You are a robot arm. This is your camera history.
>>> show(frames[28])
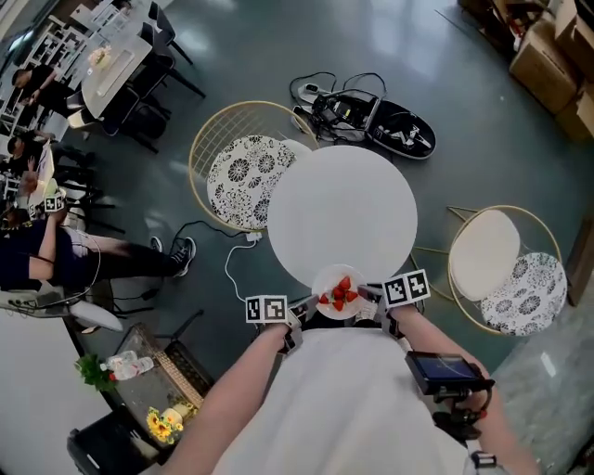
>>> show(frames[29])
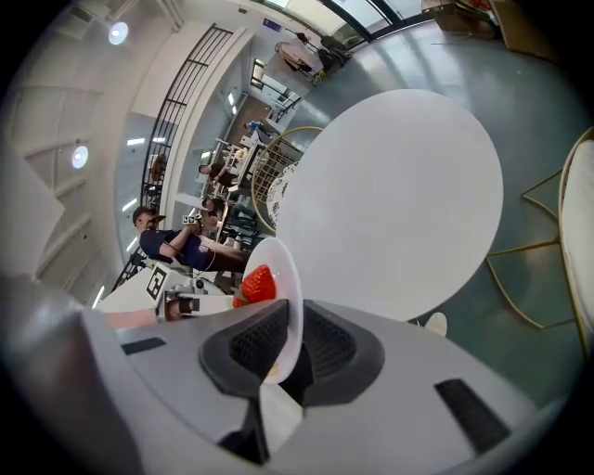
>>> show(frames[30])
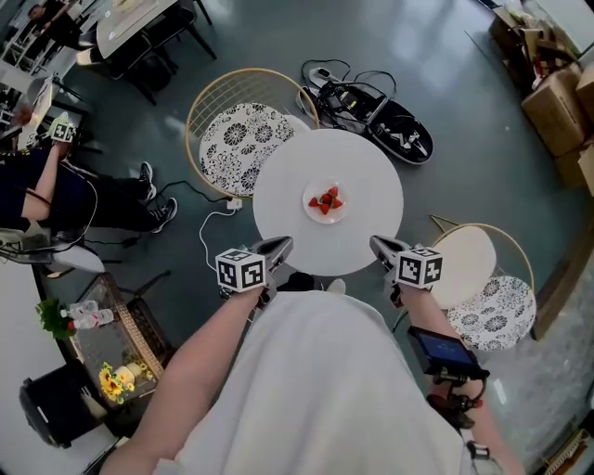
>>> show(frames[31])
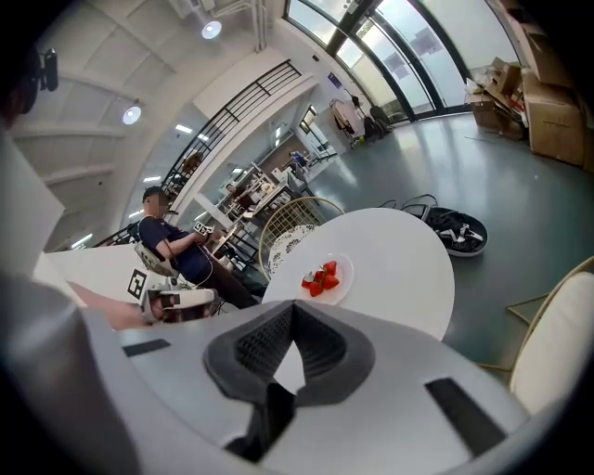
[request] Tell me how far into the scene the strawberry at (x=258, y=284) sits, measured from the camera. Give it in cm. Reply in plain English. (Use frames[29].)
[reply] 13.9 centimeters from the camera.
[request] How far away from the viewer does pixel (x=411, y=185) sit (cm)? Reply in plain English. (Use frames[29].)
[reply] Roughly 14.8 centimeters.
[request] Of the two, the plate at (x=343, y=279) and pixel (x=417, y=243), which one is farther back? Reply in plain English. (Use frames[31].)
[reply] The farther one is the plate at (x=343, y=279).
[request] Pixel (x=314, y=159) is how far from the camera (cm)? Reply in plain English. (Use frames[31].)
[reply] Roughly 518.3 centimeters.
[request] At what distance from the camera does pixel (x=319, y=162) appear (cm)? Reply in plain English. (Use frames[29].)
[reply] 35.0 centimeters, roughly.
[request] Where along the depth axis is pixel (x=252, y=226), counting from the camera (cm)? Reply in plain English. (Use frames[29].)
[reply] About 287.7 centimeters from the camera.
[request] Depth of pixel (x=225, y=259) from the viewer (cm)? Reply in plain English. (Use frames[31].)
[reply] Approximately 195.4 centimeters.
